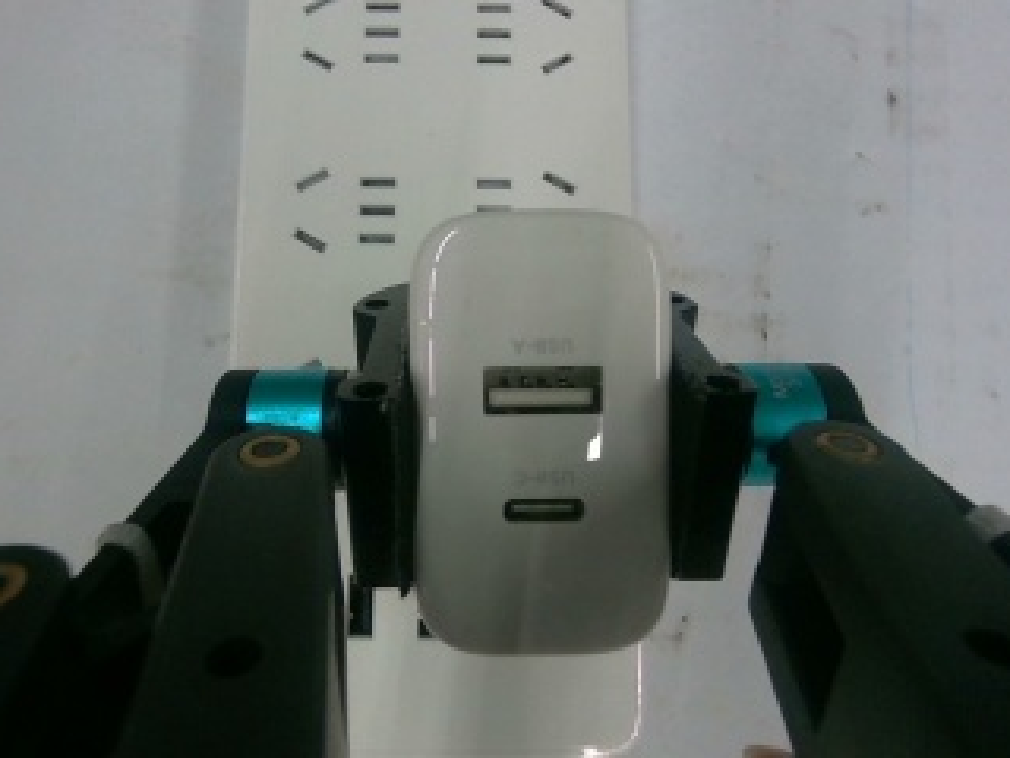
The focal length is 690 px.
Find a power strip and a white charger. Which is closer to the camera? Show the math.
Power strip: pixel (437, 108), depth ≈ 15.2 cm
White charger: pixel (541, 295), depth ≈ 9.3 cm
Depths: 9.3 < 15.2
Answer: white charger
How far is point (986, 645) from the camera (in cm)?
5.3
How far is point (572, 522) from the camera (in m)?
0.093
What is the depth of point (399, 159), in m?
0.150
